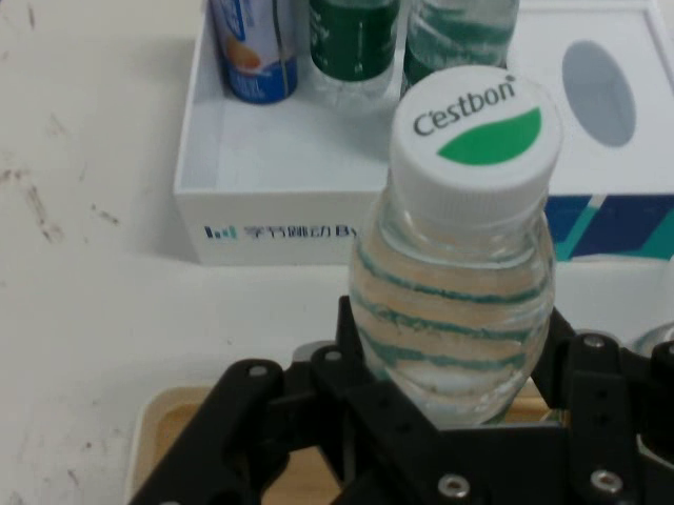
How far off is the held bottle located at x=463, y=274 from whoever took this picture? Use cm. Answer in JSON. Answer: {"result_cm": 13.8}
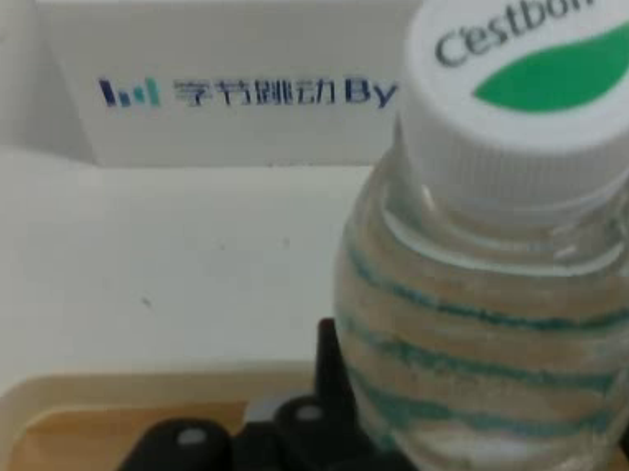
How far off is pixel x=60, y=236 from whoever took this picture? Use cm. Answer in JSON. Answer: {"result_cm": 34.1}
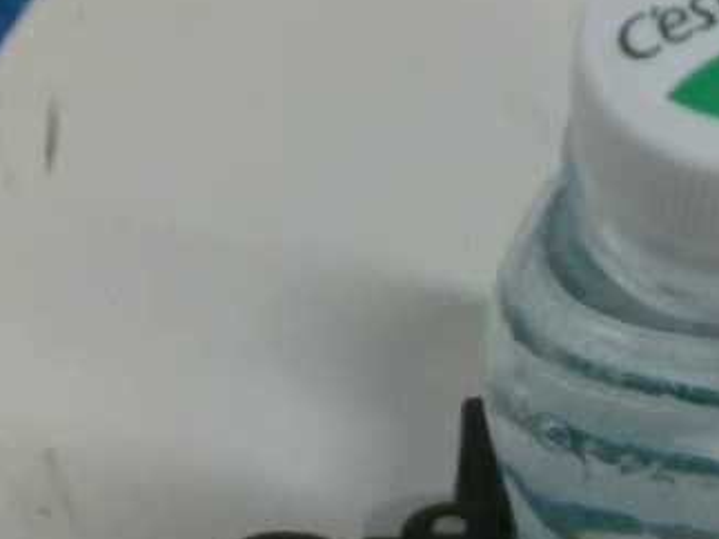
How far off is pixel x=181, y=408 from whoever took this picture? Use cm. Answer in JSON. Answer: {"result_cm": 39.5}
